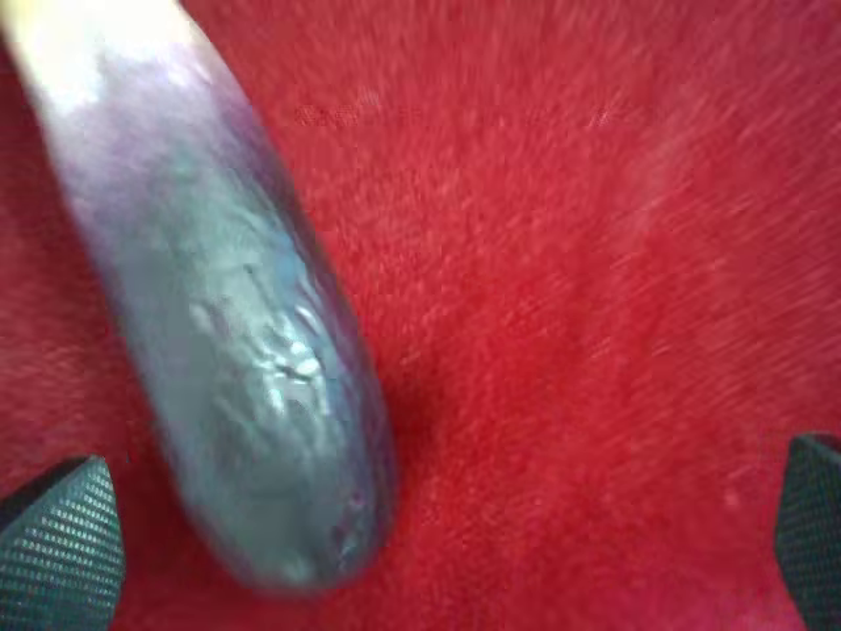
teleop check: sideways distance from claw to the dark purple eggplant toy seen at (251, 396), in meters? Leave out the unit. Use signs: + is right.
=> -0.033
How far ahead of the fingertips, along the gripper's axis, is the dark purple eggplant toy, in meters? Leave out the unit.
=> 0.021
